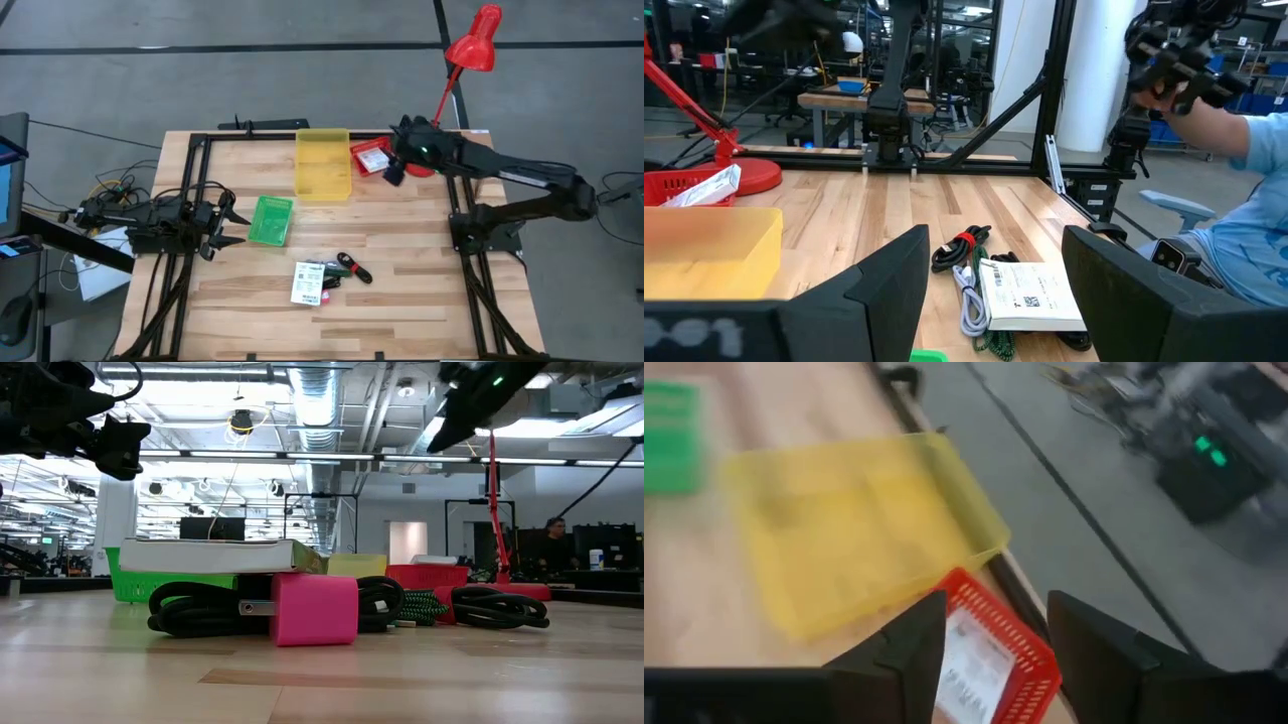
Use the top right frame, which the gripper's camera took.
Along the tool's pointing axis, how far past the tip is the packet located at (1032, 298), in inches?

6.1

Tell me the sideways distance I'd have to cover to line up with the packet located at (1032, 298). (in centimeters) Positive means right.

4.9

